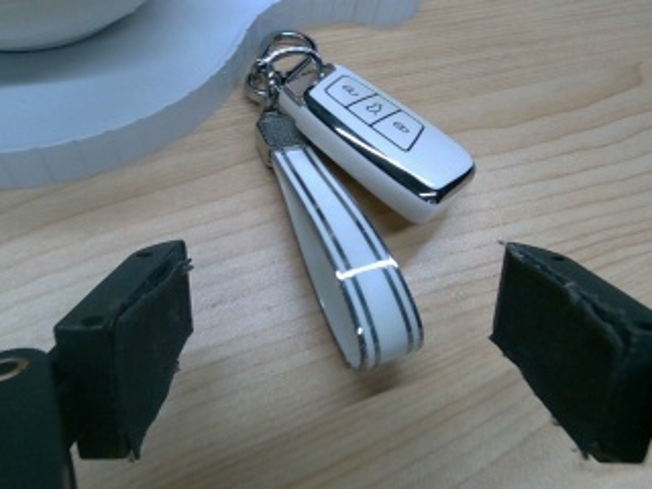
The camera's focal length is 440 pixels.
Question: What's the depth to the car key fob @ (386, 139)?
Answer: Approximately 13.4 centimetres.

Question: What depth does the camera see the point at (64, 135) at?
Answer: Approximately 12.5 centimetres.

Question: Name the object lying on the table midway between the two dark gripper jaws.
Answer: A white strap with silver stripes

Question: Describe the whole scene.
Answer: A white and silver car key fob with a striped strap lies on a light wood-grain surface. Two dark gripper jaws reach in from the left and right edges. Part of a pale object with a wavy edge sits in the upper left, with something white and rounded on top of it.

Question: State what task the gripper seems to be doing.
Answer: Reaching to grasp the keychain strap

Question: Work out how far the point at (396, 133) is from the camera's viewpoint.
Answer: Approximately 13.7 centimetres.

